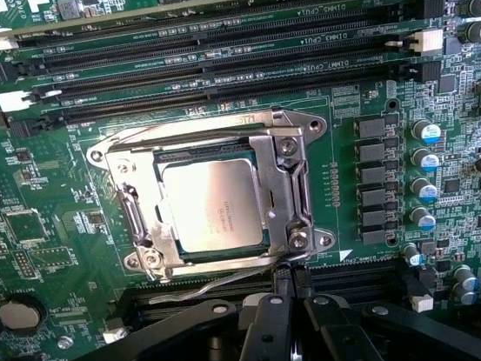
<question>The cpu at (212, 203): how wide?</question>
<answer>39 mm</answer>
<question>In this picture, how far from the camera is the cpu at (212, 203)?</question>
<answer>146 mm</answer>
<question>How far is the green motherboard at (63, 217) from me, looking through this camera?</question>
<answer>158 mm</answer>
